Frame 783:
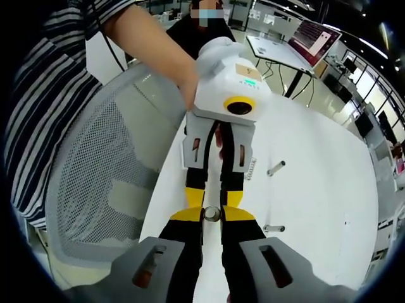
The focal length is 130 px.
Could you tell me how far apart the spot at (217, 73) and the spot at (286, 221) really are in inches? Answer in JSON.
{"value_in": 12.0}

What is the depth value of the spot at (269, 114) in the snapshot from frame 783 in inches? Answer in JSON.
{"value_in": 15.2}

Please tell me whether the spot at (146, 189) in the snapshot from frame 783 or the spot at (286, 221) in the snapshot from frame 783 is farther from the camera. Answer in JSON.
{"value": "spot at (146, 189) in the snapshot from frame 783"}

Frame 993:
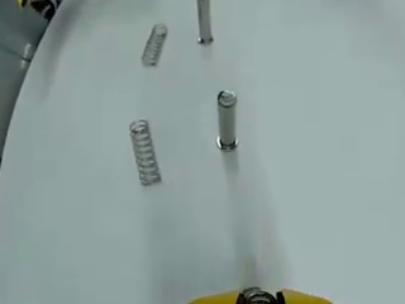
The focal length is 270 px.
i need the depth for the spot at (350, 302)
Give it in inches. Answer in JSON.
{"value_in": 5.6}

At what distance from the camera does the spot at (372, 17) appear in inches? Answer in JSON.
{"value_in": 11.3}

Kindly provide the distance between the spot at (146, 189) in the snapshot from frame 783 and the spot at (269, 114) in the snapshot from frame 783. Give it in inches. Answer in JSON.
{"value_in": 16.0}

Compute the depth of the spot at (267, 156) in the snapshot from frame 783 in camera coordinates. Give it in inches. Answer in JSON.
{"value_in": 12.0}

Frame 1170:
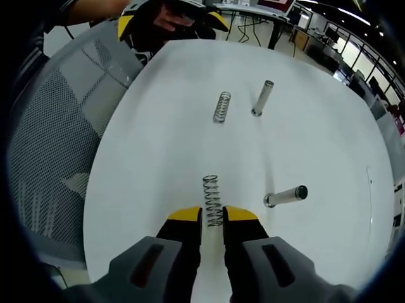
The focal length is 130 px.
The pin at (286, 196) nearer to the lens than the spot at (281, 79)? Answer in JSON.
{"value": true}

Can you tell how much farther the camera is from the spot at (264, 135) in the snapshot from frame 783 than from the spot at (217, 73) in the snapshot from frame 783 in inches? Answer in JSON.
{"value_in": 9.4}

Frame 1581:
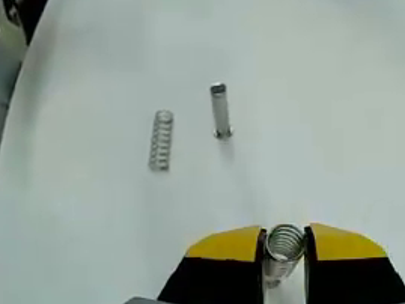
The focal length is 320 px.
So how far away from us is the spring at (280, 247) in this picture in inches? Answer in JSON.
{"value_in": 4.7}

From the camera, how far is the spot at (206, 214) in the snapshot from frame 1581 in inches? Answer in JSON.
{"value_in": 9.3}

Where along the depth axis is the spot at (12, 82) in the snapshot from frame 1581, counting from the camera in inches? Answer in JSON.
{"value_in": 13.4}

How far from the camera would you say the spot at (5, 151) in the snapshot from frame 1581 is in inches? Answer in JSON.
{"value_in": 11.2}

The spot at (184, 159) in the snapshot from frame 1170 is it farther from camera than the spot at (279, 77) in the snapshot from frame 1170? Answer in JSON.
{"value": false}

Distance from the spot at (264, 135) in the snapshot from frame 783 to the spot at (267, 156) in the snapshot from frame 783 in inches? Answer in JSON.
{"value_in": 2.6}

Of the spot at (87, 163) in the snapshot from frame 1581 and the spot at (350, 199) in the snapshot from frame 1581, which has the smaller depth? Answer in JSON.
{"value": "spot at (350, 199) in the snapshot from frame 1581"}

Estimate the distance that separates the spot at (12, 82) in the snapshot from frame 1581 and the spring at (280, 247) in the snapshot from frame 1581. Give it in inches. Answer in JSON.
{"value_in": 14.4}

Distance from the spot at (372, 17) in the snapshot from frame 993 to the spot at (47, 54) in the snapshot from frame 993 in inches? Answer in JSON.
{"value_in": 17.5}

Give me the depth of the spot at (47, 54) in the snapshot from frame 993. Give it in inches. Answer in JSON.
{"value_in": 11.7}

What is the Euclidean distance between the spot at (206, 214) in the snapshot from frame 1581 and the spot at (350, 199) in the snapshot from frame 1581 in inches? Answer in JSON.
{"value_in": 4.3}

